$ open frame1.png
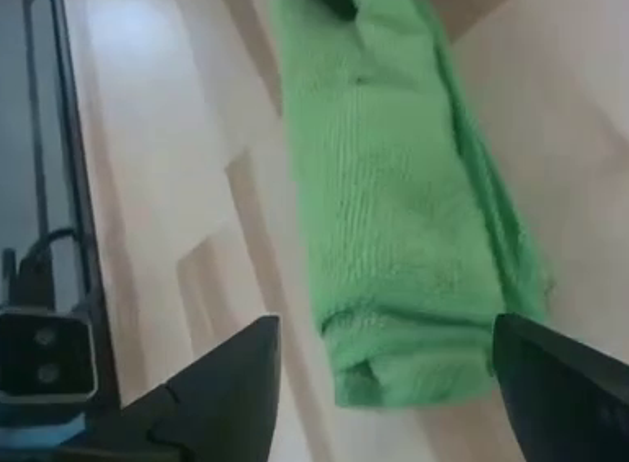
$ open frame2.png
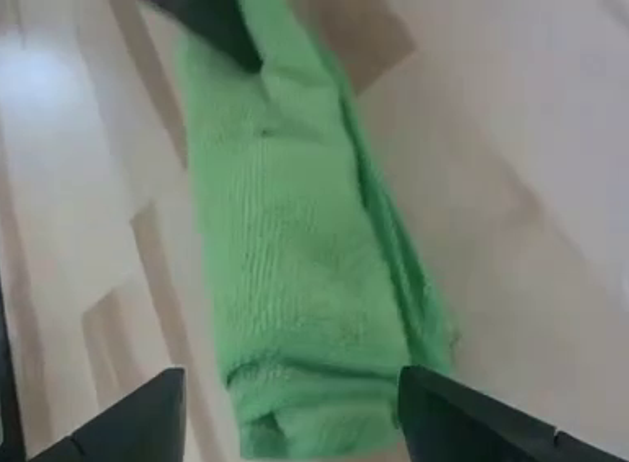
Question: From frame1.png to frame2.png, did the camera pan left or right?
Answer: right

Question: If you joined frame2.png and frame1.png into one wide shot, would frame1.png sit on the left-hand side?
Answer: yes

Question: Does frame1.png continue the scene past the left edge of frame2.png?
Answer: yes

